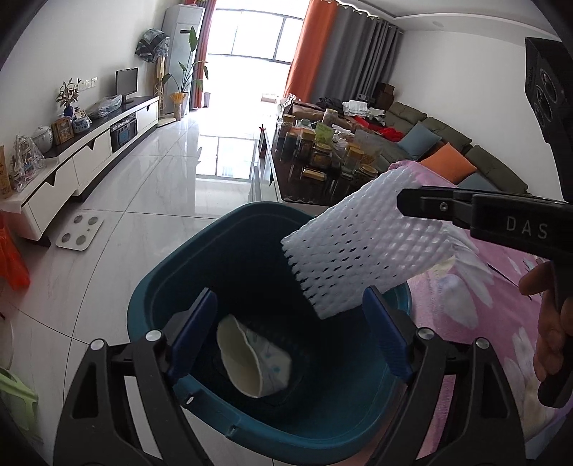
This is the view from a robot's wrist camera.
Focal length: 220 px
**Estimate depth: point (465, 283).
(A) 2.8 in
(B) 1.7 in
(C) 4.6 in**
C

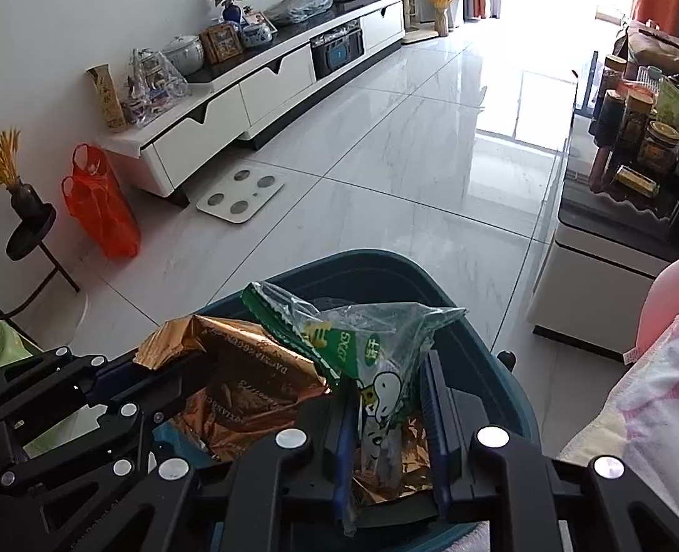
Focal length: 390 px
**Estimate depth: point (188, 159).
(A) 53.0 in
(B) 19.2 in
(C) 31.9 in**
A

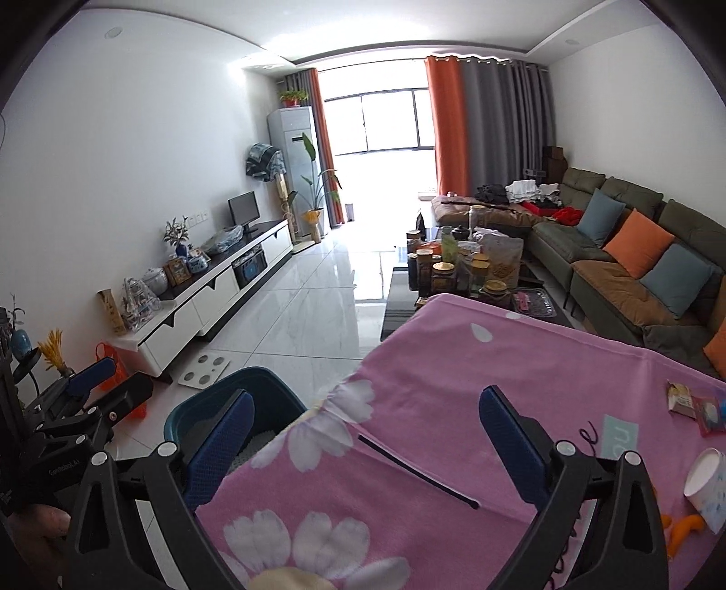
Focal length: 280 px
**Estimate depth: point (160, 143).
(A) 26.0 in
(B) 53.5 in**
B

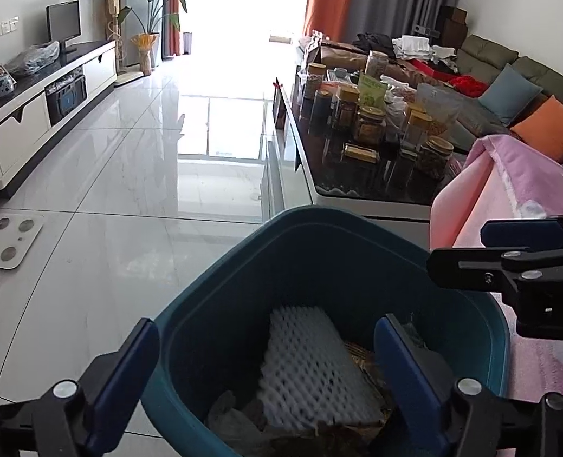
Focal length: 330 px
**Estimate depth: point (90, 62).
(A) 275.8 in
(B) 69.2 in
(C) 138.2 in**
B

